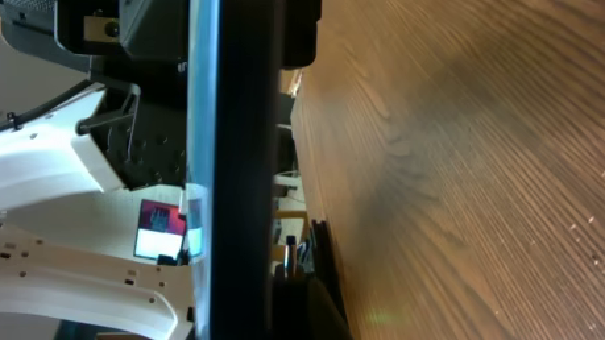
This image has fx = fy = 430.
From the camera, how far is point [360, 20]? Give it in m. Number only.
0.578
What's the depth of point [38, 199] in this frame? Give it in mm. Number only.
296
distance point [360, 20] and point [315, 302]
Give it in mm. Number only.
553
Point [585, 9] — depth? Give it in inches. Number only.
8.8
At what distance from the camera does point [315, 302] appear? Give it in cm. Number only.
8.0
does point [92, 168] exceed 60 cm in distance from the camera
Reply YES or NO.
NO
